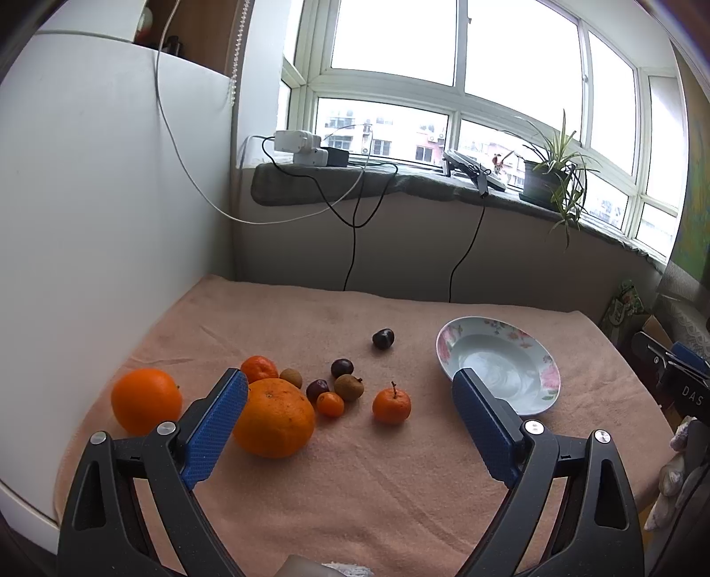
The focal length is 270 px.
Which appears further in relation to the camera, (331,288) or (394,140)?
(394,140)

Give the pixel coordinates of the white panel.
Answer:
(89, 222)

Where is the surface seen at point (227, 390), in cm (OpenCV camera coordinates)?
(-4.7, 3.7, 9.3)

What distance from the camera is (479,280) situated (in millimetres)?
595

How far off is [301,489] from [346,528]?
0.163ft

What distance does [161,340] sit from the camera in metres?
0.300

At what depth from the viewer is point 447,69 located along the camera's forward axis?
36.16 inches

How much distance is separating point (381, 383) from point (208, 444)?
244 mm

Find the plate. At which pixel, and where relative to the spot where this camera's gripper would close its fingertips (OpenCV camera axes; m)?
[539,355], offset (0.266, 0.050, 0.177)

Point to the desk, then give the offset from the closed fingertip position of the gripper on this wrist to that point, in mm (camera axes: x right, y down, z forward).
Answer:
(355,488), offset (5, 124, 52)

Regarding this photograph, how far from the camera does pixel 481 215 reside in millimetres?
526

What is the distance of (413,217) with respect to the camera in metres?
0.533

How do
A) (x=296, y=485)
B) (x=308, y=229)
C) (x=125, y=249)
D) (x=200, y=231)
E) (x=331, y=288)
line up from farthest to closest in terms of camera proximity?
(x=331, y=288), (x=308, y=229), (x=200, y=231), (x=125, y=249), (x=296, y=485)

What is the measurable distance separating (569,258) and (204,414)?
2.709ft

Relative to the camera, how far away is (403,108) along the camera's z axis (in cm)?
107.2

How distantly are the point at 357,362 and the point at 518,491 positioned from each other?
283 millimetres

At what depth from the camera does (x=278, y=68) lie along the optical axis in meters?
0.569

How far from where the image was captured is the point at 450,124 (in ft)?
3.533

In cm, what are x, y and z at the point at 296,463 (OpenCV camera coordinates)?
(-4.6, 14.5, 20.0)

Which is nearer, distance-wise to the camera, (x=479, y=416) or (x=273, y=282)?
(x=479, y=416)
